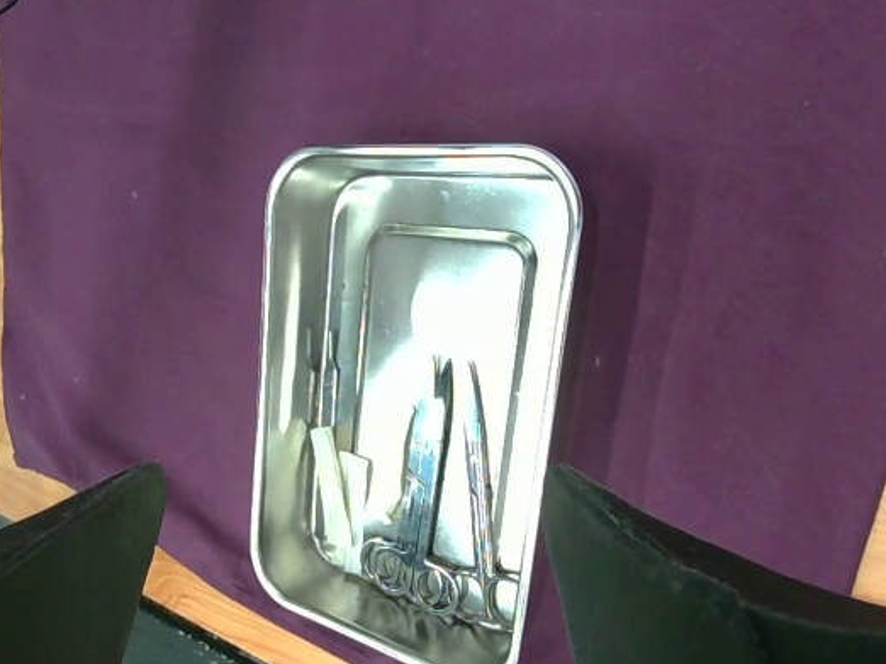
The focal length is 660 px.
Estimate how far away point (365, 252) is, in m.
0.353
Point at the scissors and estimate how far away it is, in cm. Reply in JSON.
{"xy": [401, 568], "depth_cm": 36.3}
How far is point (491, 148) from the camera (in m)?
0.262
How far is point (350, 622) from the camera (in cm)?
34.5
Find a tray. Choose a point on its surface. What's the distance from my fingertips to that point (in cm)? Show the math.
Where the fingertips would meet: pixel (350, 482), depth ≈ 14.9 cm
Tray: pixel (414, 258), depth ≈ 33.7 cm
Ahead = object depth − fingertip depth = 33.7 − 14.9 = 18.8 cm
Right of the fingertips ≈ 2.5 cm
Down from the fingertips ≈ -8.9 cm
Total distance = √(ahead² + right² + down²) = √(18.8² + 2.5² + (-8.9)²) = 20.9 cm
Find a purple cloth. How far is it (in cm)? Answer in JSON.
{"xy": [740, 135], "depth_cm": 25.1}
